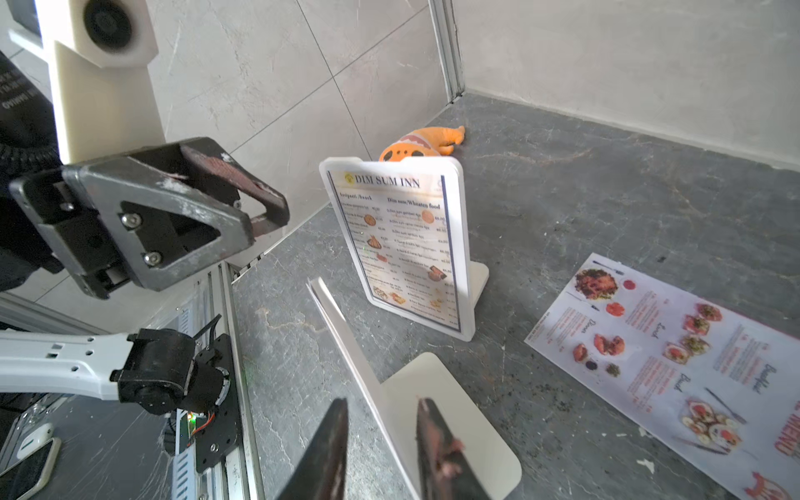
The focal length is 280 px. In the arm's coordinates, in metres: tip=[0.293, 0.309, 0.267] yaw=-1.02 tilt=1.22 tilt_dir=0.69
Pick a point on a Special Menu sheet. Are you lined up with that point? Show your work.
Special Menu sheet: at (693, 368)
Where the gripper would land if lowered vertically: (478, 480)
Error right in the picture ≈ 0.209 m
Error up in the picture ≈ 0.072 m
Picture right, in the arm's axes = (cos(yaw), sin(yaw)) = (cos(-1.02), sin(-1.02)) = (0.523, -0.852)
Picture up, in the arm's axes = (-sin(yaw), cos(yaw)) = (0.852, 0.523)
Move = error right × picture right + error up × picture up = 0.209 × (0.523, -0.852) + 0.072 × (0.852, 0.523) = (0.171, -0.140) m
New position = tip + move = (0.293, 0.309) + (0.171, -0.140) = (0.464, 0.169) m
Length of the move = √(0.171² + (-0.140)²) = 0.221 m
Lined up (within 0.02 m)? 0.221 ≥ 0.02, so no
